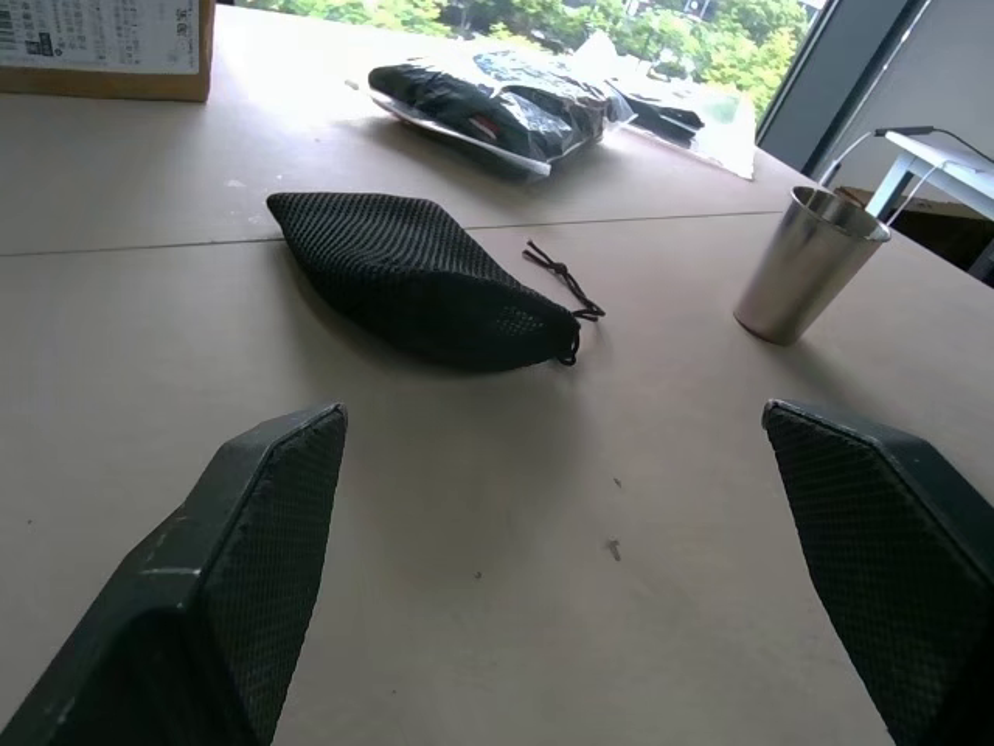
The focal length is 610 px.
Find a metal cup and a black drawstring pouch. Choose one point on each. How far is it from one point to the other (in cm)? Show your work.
Metal cup: at (827, 237), depth ≈ 32.0 cm
Black drawstring pouch: at (389, 260), depth ≈ 25.4 cm
Difference across the image ≈ 22.1 cm
Depth difference = 32.0 - 25.4 = 6.6 cm
Distance = sqrt(difference across the image^2 + depth difference^2) = sqrt(22.1^2 + 6.6^2) = 23.1 cm
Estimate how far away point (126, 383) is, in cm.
20.4
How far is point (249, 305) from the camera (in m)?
0.252
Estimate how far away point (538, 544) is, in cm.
20.5
